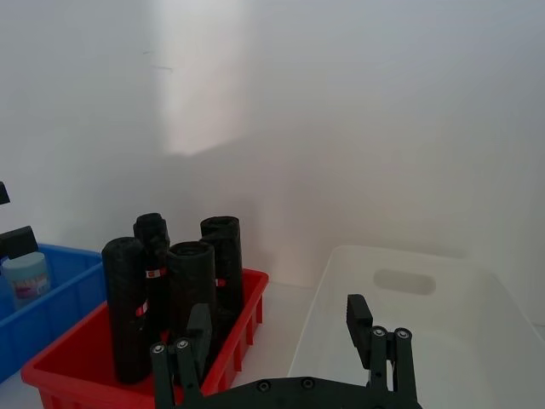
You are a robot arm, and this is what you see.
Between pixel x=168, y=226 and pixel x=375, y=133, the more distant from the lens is pixel x=168, y=226.
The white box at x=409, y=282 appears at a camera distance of 0.452 m.
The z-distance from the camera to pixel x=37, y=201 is 0.687 m.
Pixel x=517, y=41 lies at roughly 0.388 m from the camera.
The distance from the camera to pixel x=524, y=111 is 0.407 m.
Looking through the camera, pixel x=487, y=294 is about 0.393 m away.
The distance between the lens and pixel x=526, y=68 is 0.393 m.
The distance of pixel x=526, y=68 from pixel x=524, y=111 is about 0.049 m.
